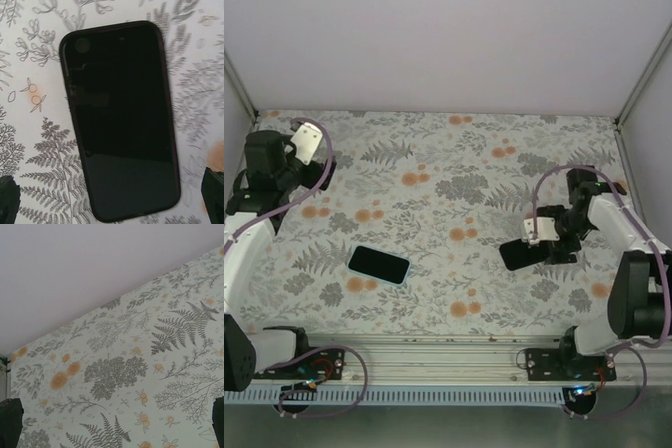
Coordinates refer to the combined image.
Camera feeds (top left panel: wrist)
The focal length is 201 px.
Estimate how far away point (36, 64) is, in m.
0.147
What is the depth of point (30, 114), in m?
0.153
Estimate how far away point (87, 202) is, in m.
0.171
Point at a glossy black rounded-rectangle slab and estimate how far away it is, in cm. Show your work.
Location: (122, 116)
Endpoints: (75, 129), (173, 113)
Span in the image = sqrt((173 - 75)^2 + (129 - 113)^2) = 99 px
Physical span: about 8.0 cm
Distance = focal length * physical span / span in the image = 201 * 8.0 / 99 = 16.2 cm
